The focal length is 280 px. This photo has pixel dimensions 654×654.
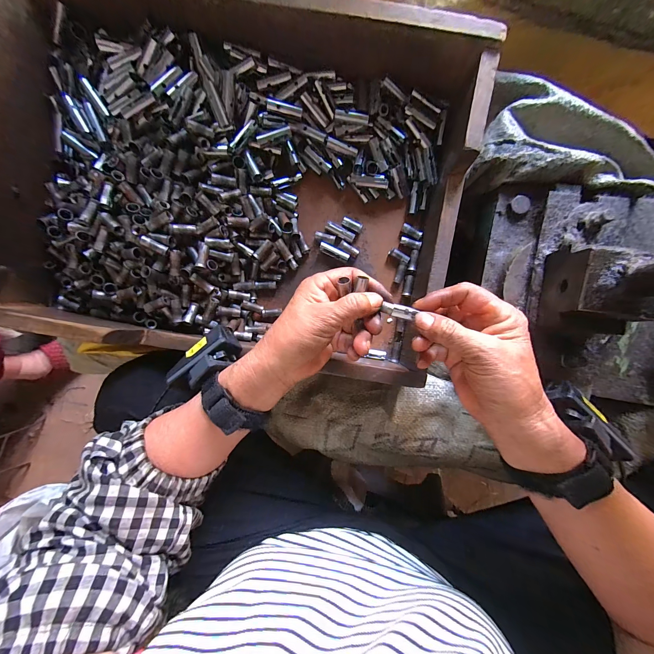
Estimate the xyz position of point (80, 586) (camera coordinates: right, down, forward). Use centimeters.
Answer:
(-16.7, 17.6, 18.8)

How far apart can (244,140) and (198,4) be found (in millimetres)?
108

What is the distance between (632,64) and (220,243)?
602mm

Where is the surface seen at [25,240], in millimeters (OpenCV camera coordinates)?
(-312, -90, 288)

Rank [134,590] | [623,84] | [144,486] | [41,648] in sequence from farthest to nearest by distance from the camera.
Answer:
1. [623,84]
2. [144,486]
3. [134,590]
4. [41,648]

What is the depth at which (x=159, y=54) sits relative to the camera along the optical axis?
0.888ft

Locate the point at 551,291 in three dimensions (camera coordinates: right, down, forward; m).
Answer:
(0.211, -0.033, 0.261)

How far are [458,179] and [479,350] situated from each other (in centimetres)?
18.0

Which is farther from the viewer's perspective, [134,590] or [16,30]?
[16,30]

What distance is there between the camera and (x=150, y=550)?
0.233 meters

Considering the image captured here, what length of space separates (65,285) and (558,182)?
1.757 ft

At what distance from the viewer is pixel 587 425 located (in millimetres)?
218

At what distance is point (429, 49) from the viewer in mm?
275

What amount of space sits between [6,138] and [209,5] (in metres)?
0.226

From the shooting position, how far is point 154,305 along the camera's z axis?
29.6 cm

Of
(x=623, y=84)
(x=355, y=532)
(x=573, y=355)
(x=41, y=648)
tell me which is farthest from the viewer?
(x=623, y=84)

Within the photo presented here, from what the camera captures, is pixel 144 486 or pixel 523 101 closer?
pixel 144 486

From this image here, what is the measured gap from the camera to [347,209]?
335 millimetres

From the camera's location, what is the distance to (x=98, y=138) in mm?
284

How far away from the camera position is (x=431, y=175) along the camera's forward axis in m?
0.304

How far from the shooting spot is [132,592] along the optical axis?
0.201 meters

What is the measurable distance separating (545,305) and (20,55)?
54.8 centimetres

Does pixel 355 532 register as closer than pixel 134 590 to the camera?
No
